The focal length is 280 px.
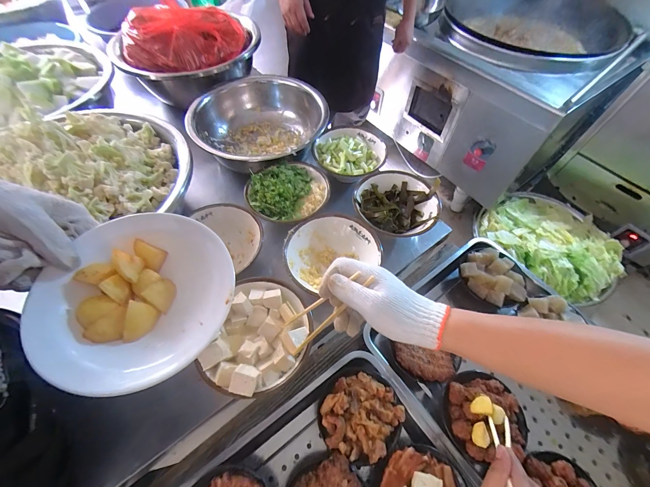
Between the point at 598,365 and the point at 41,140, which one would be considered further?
the point at 41,140

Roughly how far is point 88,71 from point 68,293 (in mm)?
752

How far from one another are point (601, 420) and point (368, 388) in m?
0.399

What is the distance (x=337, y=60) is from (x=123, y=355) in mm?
1304

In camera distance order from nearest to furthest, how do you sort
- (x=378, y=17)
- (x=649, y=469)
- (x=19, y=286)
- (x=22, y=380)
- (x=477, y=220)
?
(x=19, y=286), (x=22, y=380), (x=649, y=469), (x=378, y=17), (x=477, y=220)

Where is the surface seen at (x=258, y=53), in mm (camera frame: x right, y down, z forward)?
(-377, -1077, 1575)

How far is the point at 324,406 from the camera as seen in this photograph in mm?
448

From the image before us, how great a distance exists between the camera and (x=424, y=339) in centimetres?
28.4

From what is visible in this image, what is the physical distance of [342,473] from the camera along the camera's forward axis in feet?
1.287

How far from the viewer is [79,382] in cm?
22.3

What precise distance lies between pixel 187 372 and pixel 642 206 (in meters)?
1.780

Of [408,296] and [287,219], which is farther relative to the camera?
[287,219]

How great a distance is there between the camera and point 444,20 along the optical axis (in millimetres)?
1411

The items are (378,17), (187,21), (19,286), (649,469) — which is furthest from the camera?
(378,17)

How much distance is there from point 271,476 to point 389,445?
19.1 centimetres

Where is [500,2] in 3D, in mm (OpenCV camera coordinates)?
(920, -1264, 1457)

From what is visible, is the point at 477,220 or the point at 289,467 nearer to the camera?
the point at 289,467

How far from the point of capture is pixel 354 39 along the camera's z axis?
3.631 feet

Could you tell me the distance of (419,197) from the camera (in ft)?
2.038

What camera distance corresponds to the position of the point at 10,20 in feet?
2.736

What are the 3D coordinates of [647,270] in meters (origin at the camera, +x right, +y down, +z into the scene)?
(1.557, 0.131, 1.342)

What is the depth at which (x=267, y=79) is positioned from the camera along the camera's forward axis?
30.30 inches

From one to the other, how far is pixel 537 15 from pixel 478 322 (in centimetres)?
169.6
